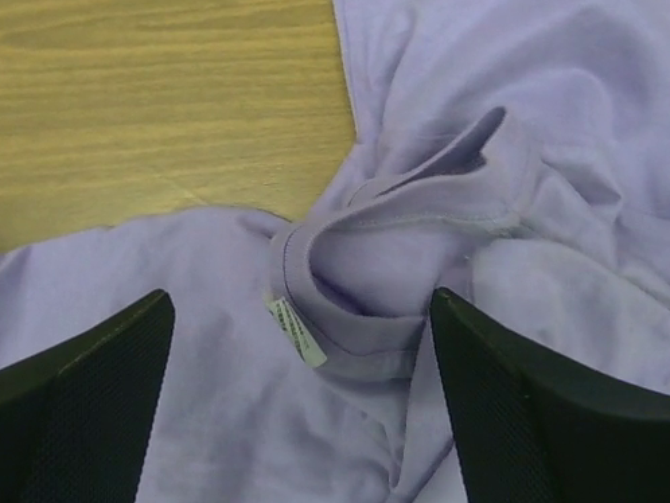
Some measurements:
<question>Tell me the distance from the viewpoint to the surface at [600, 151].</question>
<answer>Roughly 20.7 cm</answer>
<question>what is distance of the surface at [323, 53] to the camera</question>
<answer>Roughly 24.1 cm</answer>
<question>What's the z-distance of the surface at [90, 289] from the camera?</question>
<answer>Roughly 25.3 cm</answer>
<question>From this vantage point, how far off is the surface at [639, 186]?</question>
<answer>Roughly 22.8 cm</answer>
